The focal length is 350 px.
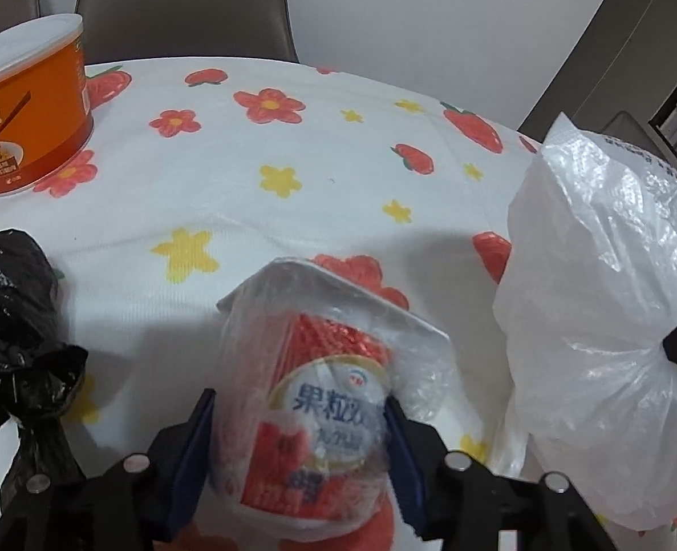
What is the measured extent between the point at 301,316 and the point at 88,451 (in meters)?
0.097

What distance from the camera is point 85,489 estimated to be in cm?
5.5

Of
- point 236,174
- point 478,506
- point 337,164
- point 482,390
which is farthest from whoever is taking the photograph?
point 337,164

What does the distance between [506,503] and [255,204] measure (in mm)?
170

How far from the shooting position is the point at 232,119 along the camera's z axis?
0.704 ft

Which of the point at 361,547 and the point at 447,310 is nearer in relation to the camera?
the point at 361,547

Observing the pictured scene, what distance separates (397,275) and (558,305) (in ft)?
0.310

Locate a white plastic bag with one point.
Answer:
[621,338]

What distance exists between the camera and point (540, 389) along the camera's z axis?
0.112 metres

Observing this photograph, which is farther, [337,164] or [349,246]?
[337,164]

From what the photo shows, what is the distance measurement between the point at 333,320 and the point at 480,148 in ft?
0.964

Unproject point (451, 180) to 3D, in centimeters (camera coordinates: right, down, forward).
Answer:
(8.7, -7.3, 25.3)

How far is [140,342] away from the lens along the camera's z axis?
12.2 centimetres

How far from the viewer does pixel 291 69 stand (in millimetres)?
279

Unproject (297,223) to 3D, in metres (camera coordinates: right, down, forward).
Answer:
(-0.021, -0.027, 0.180)

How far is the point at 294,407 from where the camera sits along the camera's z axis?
0.084 m

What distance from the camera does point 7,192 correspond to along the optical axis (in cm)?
13.1

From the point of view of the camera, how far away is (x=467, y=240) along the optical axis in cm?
22.1

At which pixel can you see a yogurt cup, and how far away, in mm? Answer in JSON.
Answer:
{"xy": [324, 412], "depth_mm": 85}
